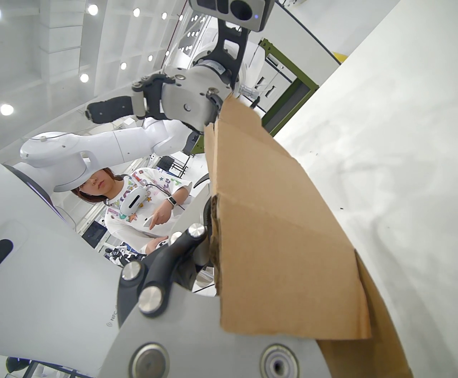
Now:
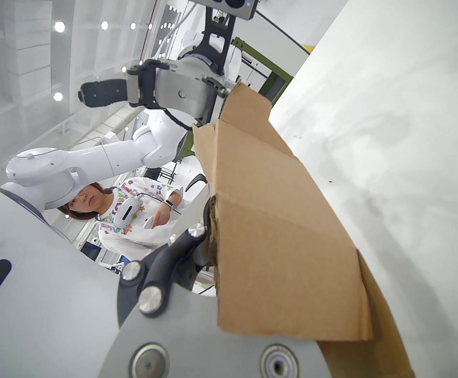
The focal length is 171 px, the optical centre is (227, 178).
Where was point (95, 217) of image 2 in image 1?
[103, 201]
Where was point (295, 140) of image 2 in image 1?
[310, 155]
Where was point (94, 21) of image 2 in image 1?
[127, 7]
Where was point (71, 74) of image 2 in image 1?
[99, 58]
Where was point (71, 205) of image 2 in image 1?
[81, 187]
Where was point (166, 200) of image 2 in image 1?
[171, 196]
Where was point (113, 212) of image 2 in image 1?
[121, 199]
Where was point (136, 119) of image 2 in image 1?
hidden
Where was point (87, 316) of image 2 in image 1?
[79, 301]
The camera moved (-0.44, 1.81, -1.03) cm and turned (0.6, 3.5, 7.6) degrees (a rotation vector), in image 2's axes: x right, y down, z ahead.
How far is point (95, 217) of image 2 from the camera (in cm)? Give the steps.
Same point in image 1: (103, 201)
Lens distortion: too large to triangulate
Estimated depth ≈ 76.6 cm
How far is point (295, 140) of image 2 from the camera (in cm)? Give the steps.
Same point in image 1: (310, 155)
Lens distortion: small
With the camera's turn undone = (310, 155) rotated by (-0.6, -3.5, -7.6) degrees = (294, 148)
Disparity in y = 148 - 140 = 8 px, too small to triangulate
Estimated depth ≈ 36.7 cm
